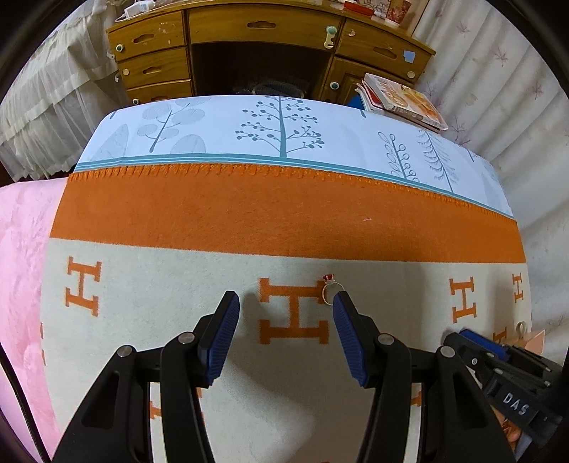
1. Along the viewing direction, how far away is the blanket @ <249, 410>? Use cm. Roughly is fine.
About 11 centimetres
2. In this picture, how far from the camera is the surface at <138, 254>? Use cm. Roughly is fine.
About 14 centimetres
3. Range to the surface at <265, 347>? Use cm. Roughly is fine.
About 13 centimetres
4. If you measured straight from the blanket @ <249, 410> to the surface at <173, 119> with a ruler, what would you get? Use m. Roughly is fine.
About 0.27 metres
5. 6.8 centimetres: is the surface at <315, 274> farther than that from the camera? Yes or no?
Yes
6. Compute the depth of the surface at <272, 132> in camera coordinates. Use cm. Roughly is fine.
About 19 centimetres
